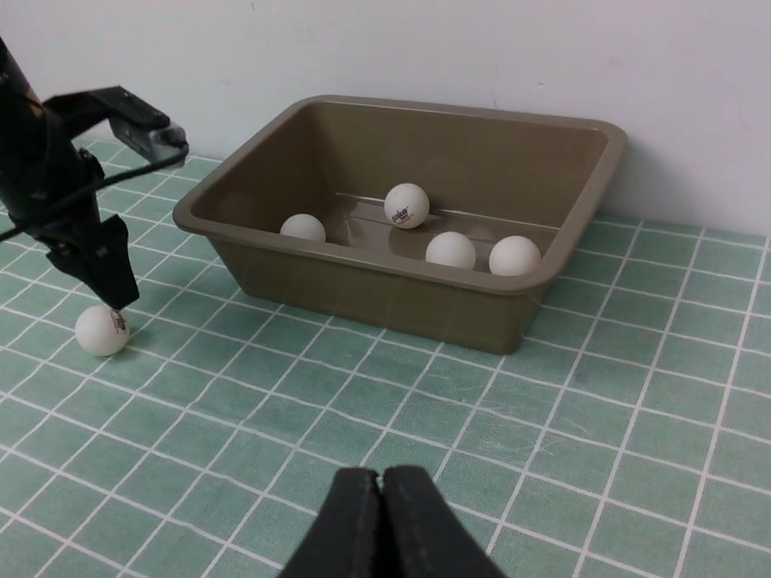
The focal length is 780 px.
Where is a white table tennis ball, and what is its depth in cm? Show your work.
Pixel: (102, 332)
Edges: (78, 319), (125, 344)
Apparent span = √((125 - 78)² + (344 - 319)²) = 53 px
Actual span ≈ 4.1 cm
Depth = focal length · actual span / apparent span = 780 · 4.1 / 53 = 60.3 cm
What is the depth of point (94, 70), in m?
0.897
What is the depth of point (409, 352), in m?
0.590
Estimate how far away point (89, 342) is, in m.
0.617
